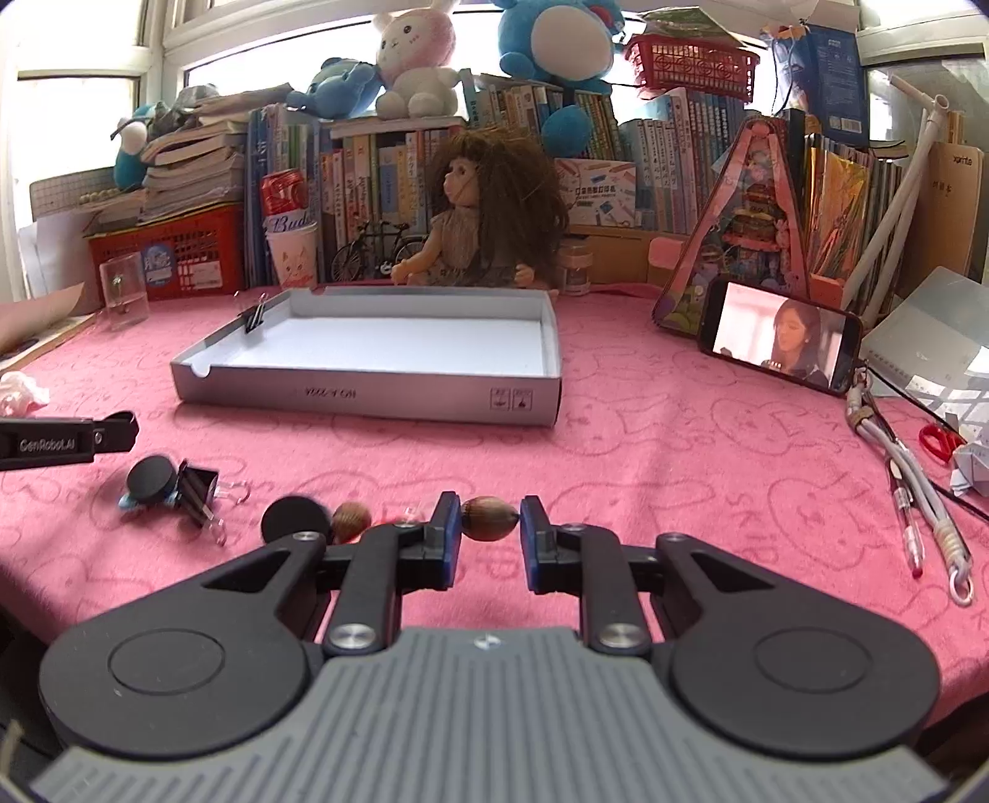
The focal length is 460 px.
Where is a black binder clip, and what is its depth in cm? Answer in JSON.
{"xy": [198, 488], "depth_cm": 19.1}
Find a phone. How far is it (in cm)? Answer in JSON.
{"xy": [779, 333], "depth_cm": 37.6}
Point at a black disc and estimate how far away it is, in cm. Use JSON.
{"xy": [294, 516], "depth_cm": 19.1}
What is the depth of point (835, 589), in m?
0.160
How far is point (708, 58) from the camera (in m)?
0.503
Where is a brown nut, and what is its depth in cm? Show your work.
Location: (489, 517)
Opposite edges: (490, 496), (490, 542)
Size in pixels = 542 − 496 = 46 px
Actual size ≈ 1.5 cm
Distance from the camera = focal length × actual size / size in pixels = 460 × 1.5 / 46 = 15.0 cm
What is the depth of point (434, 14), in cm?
56.7
